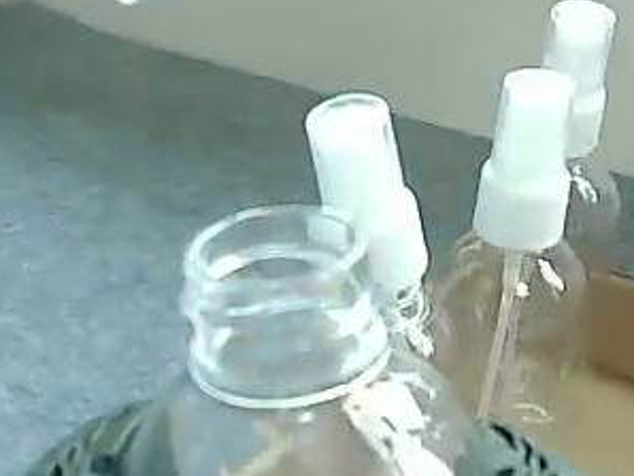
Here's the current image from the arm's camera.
(1) Looking at this photo, what's the depth of the surface at x=298, y=71?
Solution: around 60.3 centimetres
(2) Distance of the surface at x=228, y=79 from the lens?
Solution: around 61.4 centimetres
(3) Estimate, in the real 3D scene, the distance from the surface at x=620, y=92 to the surface at x=318, y=115.
Solution: around 31.8 centimetres
(4) the depth at the surface at x=632, y=239?
Solution: around 43.8 centimetres
(5) Report the point-to-point distance between the surface at x=156, y=338 and the surface at x=632, y=239.
Solution: around 22.0 centimetres
(6) How far does the surface at x=318, y=115 lie from the point of view of this shot?
Solution: around 20.2 centimetres
